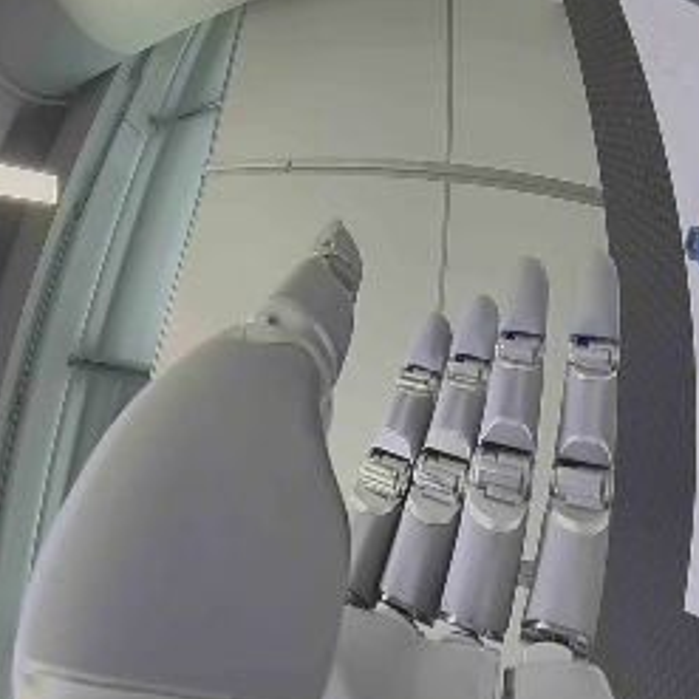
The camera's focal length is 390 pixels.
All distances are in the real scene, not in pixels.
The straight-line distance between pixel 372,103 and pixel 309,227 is 42.4 centimetres.
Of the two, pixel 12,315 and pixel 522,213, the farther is pixel 12,315.
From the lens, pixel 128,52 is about 143.9 centimetres away.
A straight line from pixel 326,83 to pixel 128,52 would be 104.3 centimetres long.
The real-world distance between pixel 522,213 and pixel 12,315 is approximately 209.1 centimetres.
